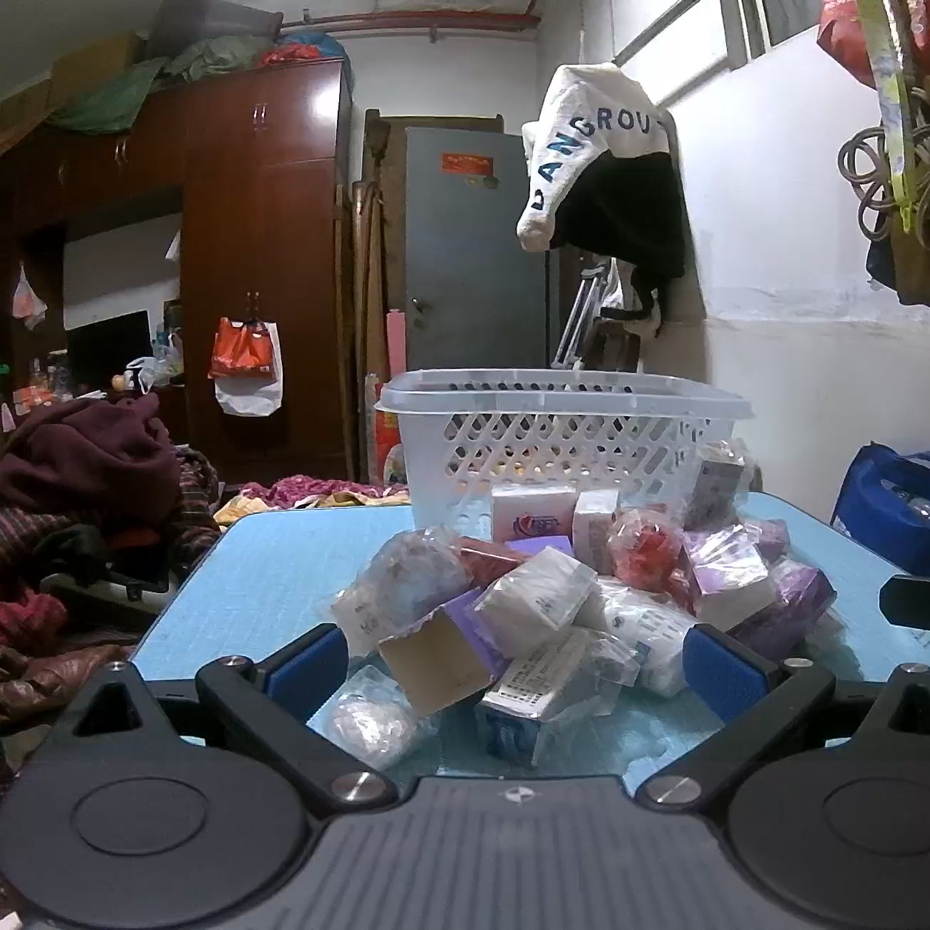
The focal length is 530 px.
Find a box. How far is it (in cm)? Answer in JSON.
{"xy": [444, 660], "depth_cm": 21.7}
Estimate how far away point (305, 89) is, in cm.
181.3
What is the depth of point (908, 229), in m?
0.410
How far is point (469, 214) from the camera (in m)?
2.507
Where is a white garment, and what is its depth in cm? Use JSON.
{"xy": [595, 111], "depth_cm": 116.8}
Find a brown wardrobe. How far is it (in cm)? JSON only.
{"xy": [246, 153], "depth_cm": 186.5}
